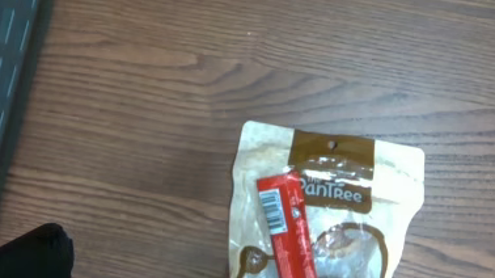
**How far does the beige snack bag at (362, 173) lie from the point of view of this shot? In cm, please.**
34.7 cm

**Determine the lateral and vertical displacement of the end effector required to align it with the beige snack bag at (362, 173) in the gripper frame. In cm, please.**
5.9 cm right; 13.5 cm down

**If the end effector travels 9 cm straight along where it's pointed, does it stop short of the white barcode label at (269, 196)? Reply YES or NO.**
YES

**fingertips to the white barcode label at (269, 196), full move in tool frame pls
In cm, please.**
1.5 cm left; 13.9 cm down; 19.0 cm forward

